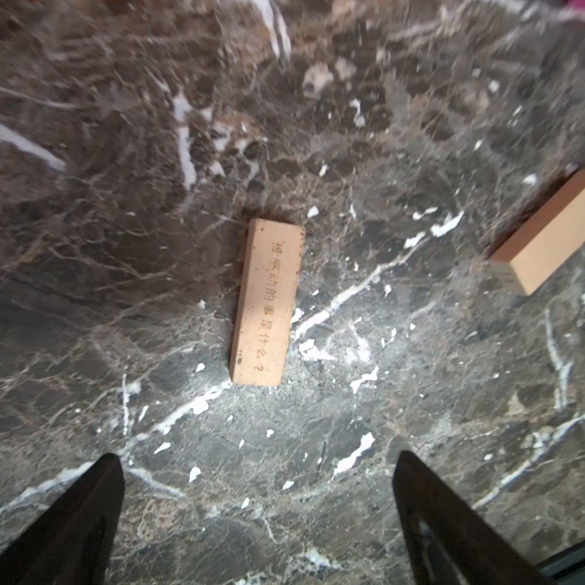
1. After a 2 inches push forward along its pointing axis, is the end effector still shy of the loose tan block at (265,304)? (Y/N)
Y
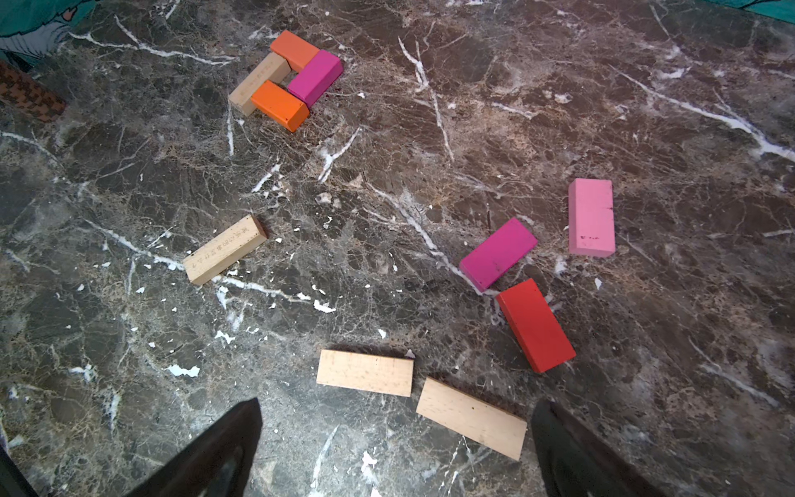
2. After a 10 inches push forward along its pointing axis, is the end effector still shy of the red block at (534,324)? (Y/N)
N
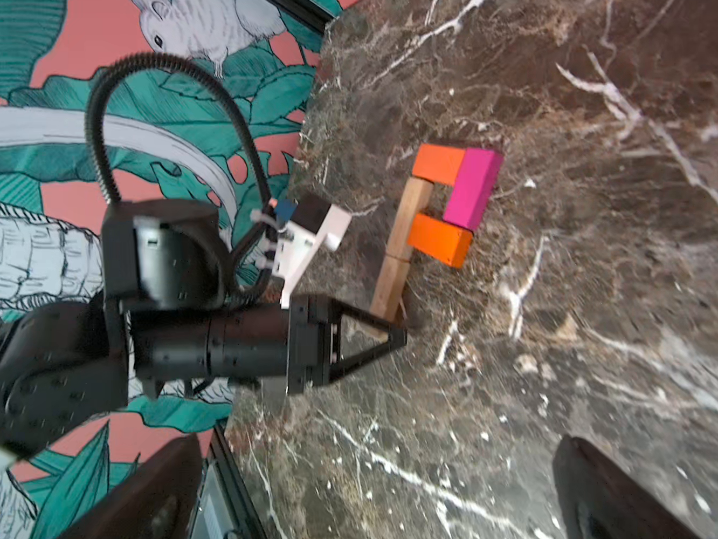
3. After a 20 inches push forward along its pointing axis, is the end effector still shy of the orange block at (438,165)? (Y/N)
N
